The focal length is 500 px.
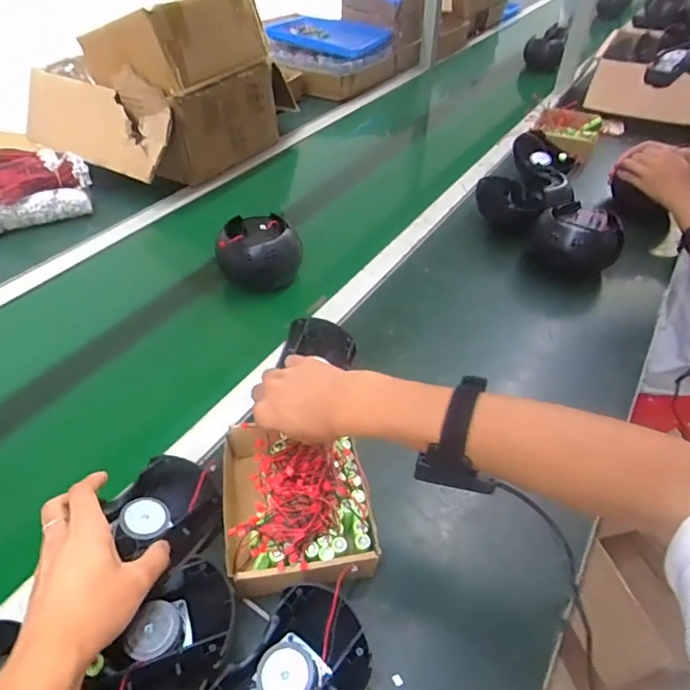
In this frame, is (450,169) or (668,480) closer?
(668,480)

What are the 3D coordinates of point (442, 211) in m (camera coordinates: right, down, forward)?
(0.188, -0.259, 0.972)

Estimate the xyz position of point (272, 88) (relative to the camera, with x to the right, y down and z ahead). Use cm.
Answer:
(-16.4, -58.2, 113.9)

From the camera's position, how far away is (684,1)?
214.5cm

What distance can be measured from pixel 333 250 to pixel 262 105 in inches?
32.43

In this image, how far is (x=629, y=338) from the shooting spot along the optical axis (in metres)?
0.73

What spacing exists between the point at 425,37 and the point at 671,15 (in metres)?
1.40

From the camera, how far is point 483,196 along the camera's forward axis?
93.0cm

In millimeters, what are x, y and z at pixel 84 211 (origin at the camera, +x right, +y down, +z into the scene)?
(-484, -248, 933)

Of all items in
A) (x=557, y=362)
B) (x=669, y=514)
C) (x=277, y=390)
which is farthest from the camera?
(x=557, y=362)

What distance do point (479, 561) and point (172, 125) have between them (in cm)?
88.4

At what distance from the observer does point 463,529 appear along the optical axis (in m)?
0.53

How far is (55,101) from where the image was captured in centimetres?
102.7

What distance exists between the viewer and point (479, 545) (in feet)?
1.72

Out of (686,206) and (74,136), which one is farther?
(74,136)

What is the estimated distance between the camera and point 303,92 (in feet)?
4.69

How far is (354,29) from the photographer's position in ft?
5.05

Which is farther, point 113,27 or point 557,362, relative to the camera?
point 113,27

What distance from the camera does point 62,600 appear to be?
332 mm

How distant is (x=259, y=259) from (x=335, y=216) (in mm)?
1167

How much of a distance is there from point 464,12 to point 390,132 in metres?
0.56

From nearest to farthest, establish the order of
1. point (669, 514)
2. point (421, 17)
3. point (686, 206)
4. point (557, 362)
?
1. point (669, 514)
2. point (557, 362)
3. point (686, 206)
4. point (421, 17)

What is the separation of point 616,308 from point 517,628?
0.50 meters
